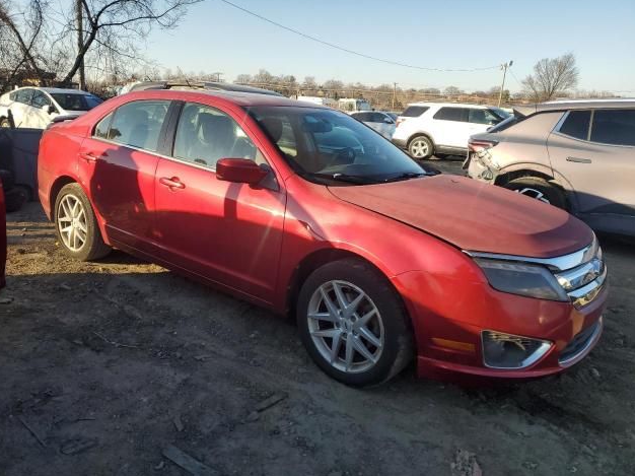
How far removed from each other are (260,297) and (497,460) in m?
1.65

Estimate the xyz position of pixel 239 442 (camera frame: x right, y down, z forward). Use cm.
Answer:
(-37, 97, 240)

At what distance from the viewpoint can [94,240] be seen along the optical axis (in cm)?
436

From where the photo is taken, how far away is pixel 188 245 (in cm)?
359

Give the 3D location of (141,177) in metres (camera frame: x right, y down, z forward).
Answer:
(-1.34, -0.46, 3.81)

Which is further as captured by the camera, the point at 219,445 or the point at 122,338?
the point at 122,338

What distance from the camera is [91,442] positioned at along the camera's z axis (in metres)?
2.34

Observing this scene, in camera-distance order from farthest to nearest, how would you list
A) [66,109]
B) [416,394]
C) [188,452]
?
[66,109] > [416,394] > [188,452]

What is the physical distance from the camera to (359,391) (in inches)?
112

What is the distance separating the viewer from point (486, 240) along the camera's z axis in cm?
259

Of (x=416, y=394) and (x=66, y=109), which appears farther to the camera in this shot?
(x=66, y=109)

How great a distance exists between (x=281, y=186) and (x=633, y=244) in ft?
16.4

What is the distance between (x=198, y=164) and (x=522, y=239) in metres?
2.18

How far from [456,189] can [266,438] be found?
2019 mm

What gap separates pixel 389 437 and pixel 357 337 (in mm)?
559

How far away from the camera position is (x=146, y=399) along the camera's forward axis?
8.80ft

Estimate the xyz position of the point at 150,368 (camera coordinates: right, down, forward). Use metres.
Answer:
(-0.98, 0.77, 2.97)

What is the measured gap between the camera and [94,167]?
418cm

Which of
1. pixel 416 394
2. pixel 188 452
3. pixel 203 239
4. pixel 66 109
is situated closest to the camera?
pixel 188 452

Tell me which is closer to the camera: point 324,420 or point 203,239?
point 324,420

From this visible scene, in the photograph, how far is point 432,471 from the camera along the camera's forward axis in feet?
7.49

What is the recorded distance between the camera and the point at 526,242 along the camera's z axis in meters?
2.63

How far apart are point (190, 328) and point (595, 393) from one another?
102 inches
